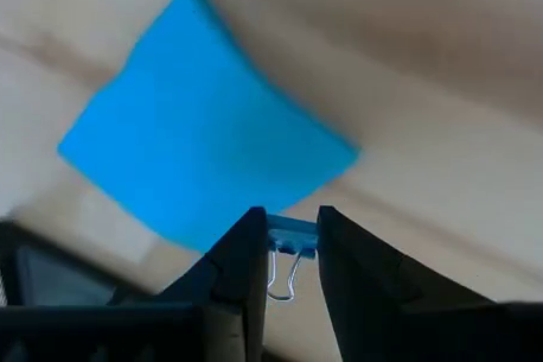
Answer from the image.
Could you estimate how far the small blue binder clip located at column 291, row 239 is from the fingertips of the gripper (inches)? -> 0.3 inches
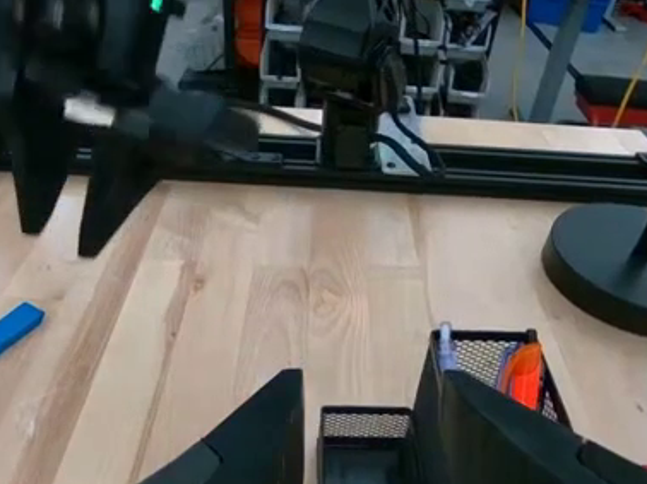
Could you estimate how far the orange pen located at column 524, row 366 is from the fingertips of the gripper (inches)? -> 6.2 inches
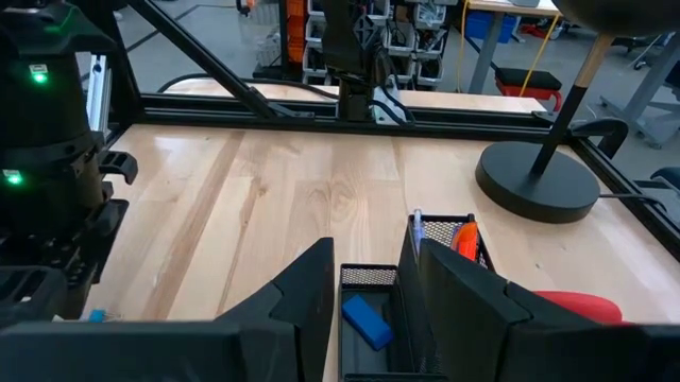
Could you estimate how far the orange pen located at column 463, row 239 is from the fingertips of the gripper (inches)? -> 6.0 inches
